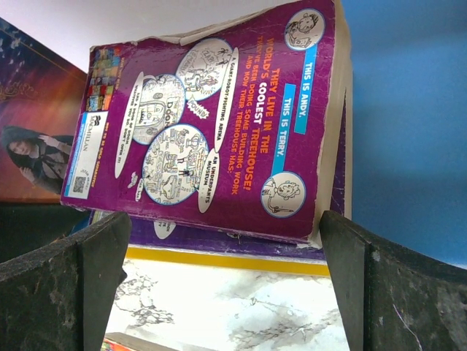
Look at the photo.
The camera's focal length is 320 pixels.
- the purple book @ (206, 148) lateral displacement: left by 1.1 centimeters
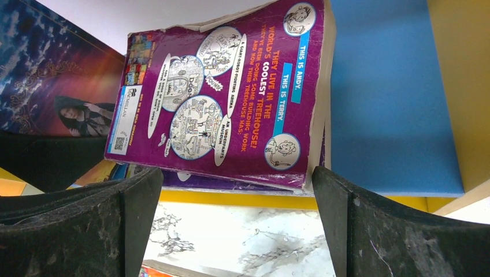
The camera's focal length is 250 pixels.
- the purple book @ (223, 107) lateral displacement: left by 0.9 centimeters
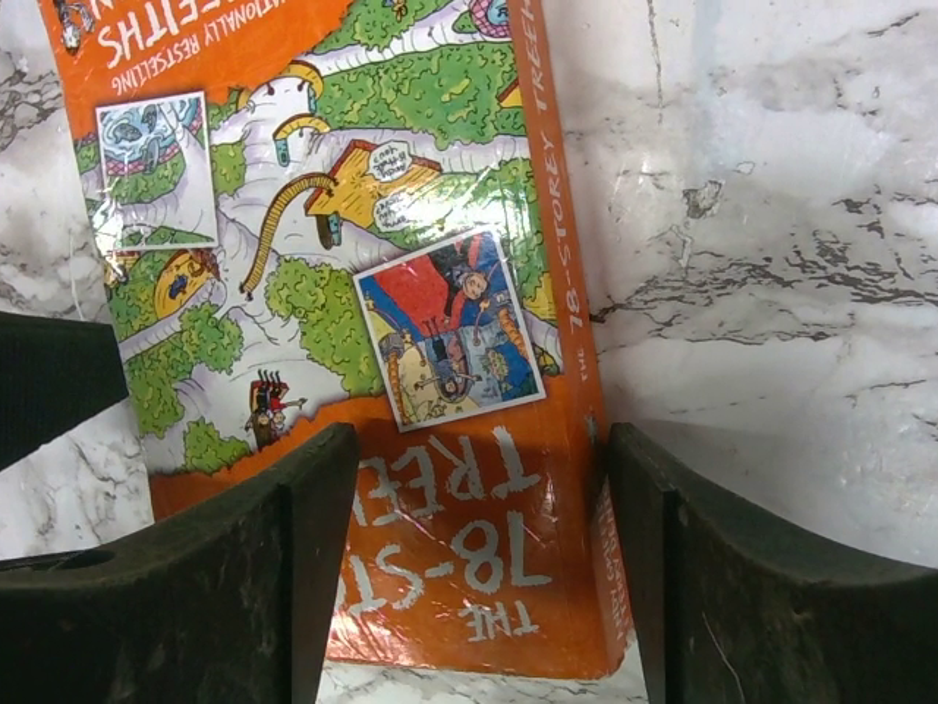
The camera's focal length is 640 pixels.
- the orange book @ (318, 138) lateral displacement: left by 3.6 centimeters
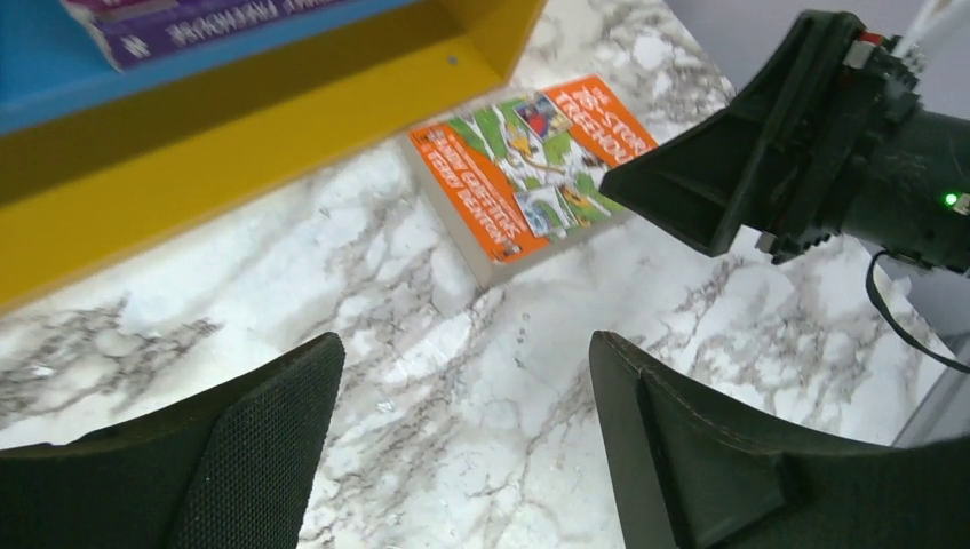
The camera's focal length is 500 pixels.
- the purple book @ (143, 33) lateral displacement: left by 12.7 centimeters
